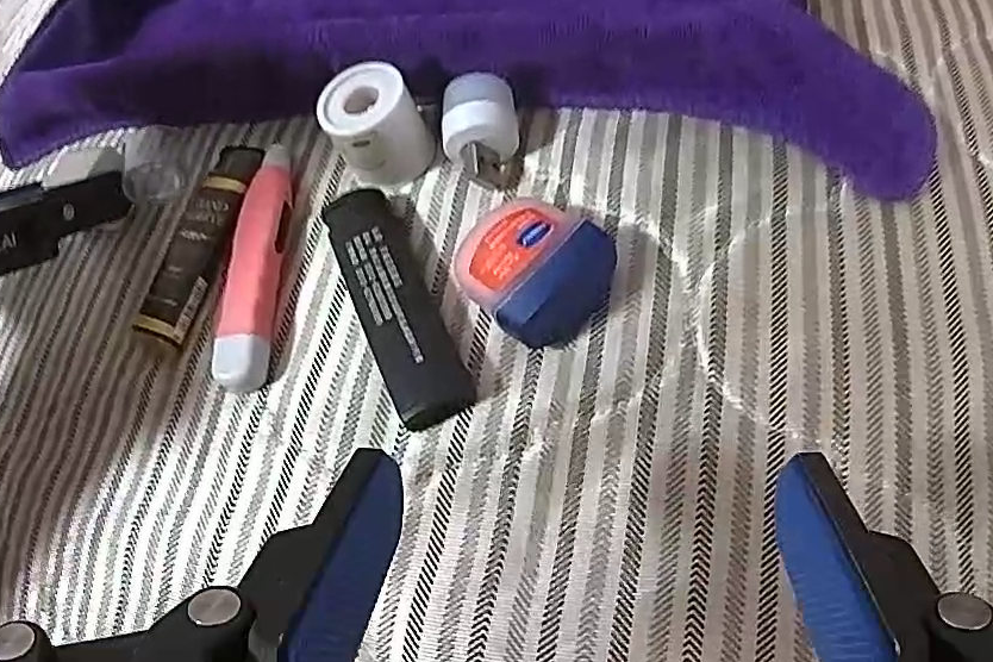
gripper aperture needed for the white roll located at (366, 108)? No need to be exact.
3 cm
